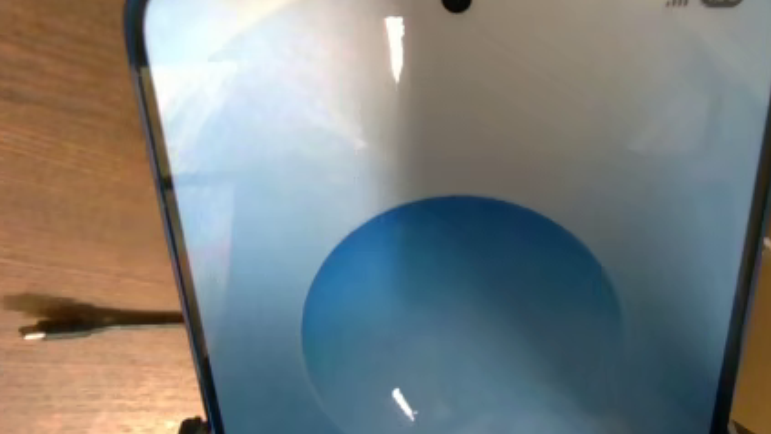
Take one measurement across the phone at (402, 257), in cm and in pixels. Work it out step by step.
True span ≈ 7.7 cm
Endpoints: (174, 259), (757, 255)
Apparent span = √((757 - 174)² + (259 - 255)²) = 583 px
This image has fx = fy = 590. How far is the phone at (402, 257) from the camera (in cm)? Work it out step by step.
Depth = focal length · true span / apparent span = 590 · 7.7 / 583 = 7.8 cm
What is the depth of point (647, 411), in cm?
8.5
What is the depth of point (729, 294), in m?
0.078
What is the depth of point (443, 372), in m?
0.085
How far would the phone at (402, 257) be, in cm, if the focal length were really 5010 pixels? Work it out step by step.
Depth = focal length · true span / apparent span = 5010 · 7.7 / 583 = 66.2 cm
